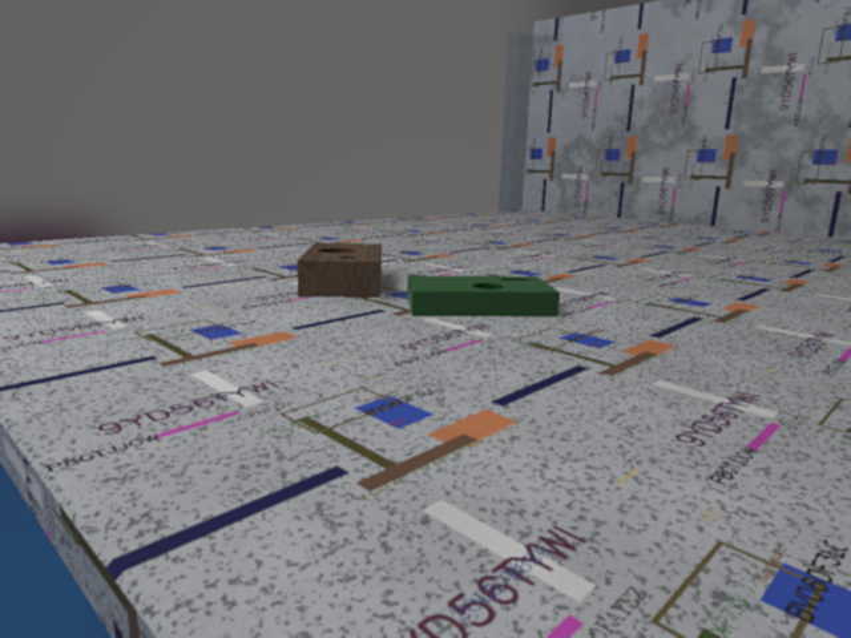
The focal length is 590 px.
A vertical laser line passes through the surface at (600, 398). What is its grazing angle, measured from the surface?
90 deg
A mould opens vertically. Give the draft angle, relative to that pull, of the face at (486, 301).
0 deg
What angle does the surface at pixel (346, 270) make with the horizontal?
90 deg
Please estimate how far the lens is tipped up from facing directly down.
75 deg
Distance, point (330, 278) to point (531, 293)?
0.17 metres
